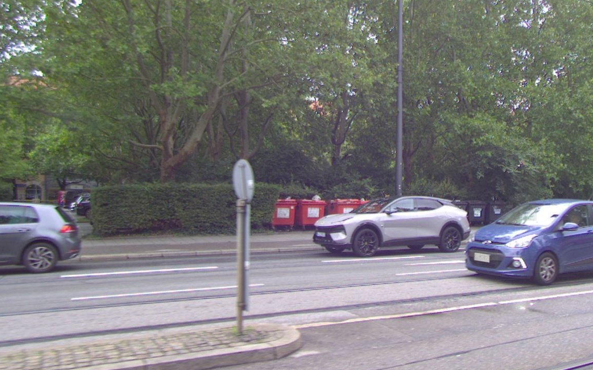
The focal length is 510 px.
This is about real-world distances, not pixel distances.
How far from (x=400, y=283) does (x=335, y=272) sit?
1768 mm

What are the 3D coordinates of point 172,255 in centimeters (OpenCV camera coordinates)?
(-323, 177, 1367)

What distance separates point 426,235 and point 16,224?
10.2 metres

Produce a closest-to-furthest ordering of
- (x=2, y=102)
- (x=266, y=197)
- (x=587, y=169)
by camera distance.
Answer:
1. (x=2, y=102)
2. (x=266, y=197)
3. (x=587, y=169)

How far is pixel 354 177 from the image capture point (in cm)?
2586

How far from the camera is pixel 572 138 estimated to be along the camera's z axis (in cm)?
3001

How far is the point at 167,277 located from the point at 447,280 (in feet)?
16.3

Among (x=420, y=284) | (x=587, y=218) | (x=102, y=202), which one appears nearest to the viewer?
(x=420, y=284)

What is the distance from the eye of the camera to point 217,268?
10.4 m

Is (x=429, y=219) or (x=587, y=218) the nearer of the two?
(x=587, y=218)

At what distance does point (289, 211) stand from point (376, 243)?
26.7 feet

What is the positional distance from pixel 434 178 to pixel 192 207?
18042mm

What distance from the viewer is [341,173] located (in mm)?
25588

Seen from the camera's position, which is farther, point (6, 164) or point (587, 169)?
point (6, 164)

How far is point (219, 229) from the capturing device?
1962 cm

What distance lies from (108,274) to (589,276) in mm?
8906

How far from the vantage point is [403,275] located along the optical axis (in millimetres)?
9451

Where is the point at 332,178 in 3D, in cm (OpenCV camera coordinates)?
(192, -34, 2628)

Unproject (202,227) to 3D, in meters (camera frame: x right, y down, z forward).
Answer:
(-3.46, 1.52, 19.36)

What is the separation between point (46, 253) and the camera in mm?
11030

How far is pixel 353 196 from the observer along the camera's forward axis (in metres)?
23.0

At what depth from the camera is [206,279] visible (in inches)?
359

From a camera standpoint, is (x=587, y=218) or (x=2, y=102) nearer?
(x=587, y=218)
